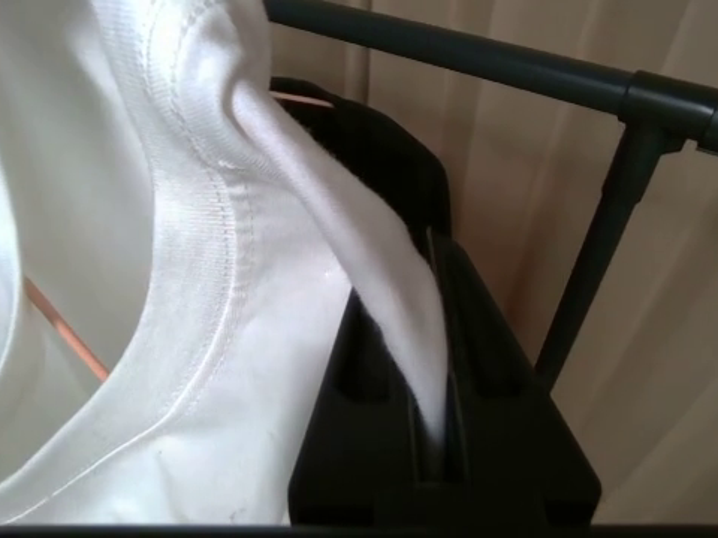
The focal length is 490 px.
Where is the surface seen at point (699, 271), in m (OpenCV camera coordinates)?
(0.440, 0.003, 0.603)

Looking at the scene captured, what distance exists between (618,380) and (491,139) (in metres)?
0.45

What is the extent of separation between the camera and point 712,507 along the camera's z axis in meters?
0.78

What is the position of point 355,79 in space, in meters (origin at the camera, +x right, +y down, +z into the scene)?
(-0.004, -0.302, 0.771)

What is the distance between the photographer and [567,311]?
323 millimetres

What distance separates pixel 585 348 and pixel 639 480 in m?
0.29

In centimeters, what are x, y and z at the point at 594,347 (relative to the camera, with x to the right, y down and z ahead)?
(38.8, 12.9, 77.8)

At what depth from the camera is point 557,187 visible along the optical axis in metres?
0.67

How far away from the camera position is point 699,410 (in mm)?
706

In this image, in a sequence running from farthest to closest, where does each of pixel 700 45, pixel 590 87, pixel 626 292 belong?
pixel 626 292
pixel 700 45
pixel 590 87

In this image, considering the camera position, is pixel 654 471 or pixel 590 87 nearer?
pixel 590 87

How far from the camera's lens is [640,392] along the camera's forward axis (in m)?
0.76

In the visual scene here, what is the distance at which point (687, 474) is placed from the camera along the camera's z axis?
0.78 m

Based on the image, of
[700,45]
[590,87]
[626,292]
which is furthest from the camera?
[626,292]

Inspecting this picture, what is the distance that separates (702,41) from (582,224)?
26.1 centimetres

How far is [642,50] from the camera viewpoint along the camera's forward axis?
51.2 centimetres

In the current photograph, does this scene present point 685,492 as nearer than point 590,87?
No

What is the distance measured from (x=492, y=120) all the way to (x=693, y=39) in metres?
0.25

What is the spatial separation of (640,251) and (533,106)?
0.804 feet

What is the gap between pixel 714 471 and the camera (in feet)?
2.44

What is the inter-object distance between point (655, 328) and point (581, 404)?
23.2 centimetres

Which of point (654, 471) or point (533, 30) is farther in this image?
point (654, 471)

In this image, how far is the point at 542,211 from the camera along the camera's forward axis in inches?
27.62
